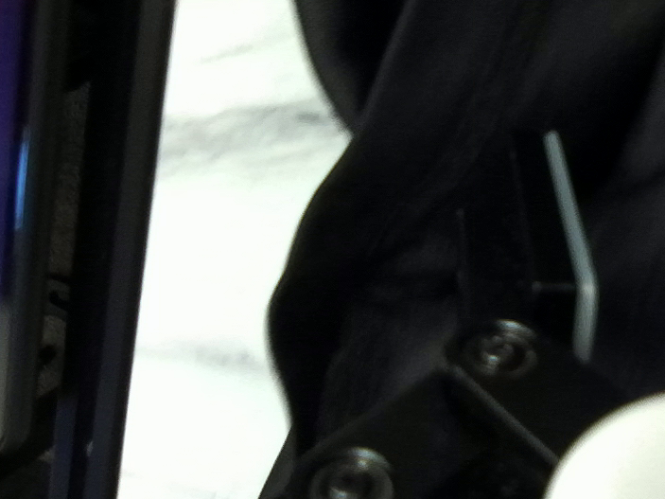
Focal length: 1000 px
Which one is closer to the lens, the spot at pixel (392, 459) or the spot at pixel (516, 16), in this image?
spot at pixel (392, 459)
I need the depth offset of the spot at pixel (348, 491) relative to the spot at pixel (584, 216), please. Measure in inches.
-4.0
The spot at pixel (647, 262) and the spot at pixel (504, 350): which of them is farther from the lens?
spot at pixel (647, 262)
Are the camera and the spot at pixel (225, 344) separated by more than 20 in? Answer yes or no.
no
